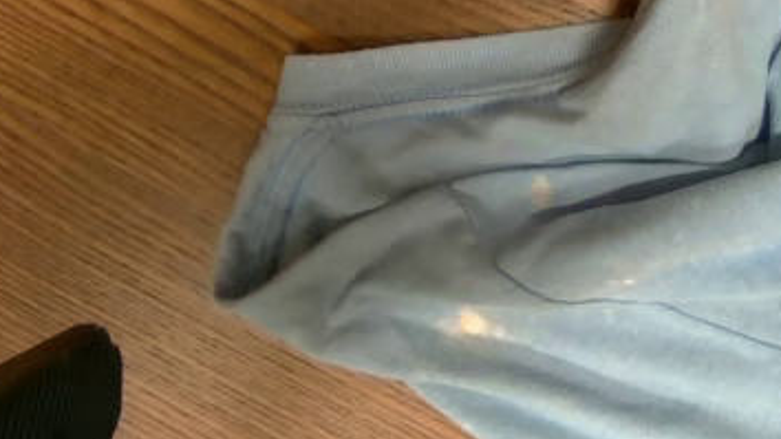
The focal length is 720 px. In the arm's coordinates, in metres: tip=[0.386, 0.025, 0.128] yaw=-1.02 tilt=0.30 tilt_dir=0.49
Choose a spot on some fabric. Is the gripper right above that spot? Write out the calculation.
Fabric: pixel (572, 219)
Going straight down, the gripper lands at: (452, 157)
Gap right in the picture: about 0.037 m
Gap up in the picture: about -0.018 m
Picture right, in the arm's axes = (cos(yaw), sin(yaw)) = (cos(-1.02), sin(-1.02)) = (0.523, -0.852)
Picture up, in the arm's axes = (-sin(yaw), cos(yaw)) = (0.852, 0.523)
Move = gap right * picture right + gap up * picture up = 0.037 * (0.523, -0.852) + (-0.018) * (0.852, 0.523) = (0.004, -0.041) m
Goal = tip + move = (0.386, 0.025) + (0.004, -0.041) = (0.390, -0.016) m
Length of the move = sqrt(0.004^2 + (-0.041)^2) = 0.041 m
Lined up (within 0.02 m)? 0.041 >= 0.02, so no
